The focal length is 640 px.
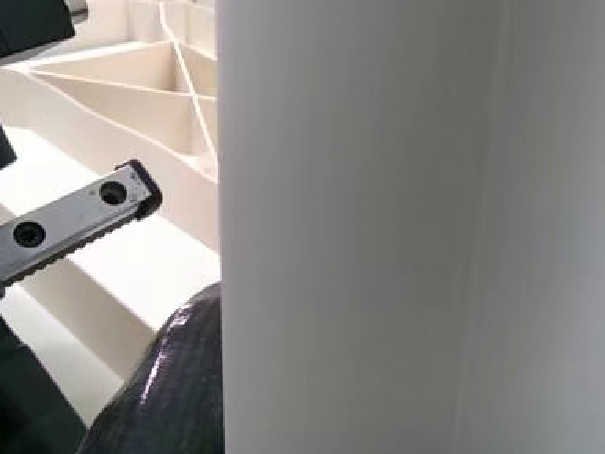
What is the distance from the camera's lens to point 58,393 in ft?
0.427

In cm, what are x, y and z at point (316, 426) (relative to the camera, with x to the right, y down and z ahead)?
(0.1, 1.7, 5.3)

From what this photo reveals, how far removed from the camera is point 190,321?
7.2 centimetres

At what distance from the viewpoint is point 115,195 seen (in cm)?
13.8

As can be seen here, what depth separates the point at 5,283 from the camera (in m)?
0.125

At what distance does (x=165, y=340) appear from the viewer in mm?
70

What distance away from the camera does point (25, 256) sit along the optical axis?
0.125 meters

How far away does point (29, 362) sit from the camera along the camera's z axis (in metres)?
0.129

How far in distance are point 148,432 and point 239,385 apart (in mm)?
10

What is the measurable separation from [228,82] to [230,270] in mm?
17

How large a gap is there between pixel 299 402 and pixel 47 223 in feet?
0.298

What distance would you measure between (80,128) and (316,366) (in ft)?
0.924

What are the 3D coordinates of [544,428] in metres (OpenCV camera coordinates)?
(0.021, 0.017, 0.053)

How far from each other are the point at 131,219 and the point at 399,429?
0.098m

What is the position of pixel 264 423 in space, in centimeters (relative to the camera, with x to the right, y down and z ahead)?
(-0.3, 1.7, 5.5)

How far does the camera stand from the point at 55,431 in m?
0.126

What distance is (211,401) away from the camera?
0.201ft
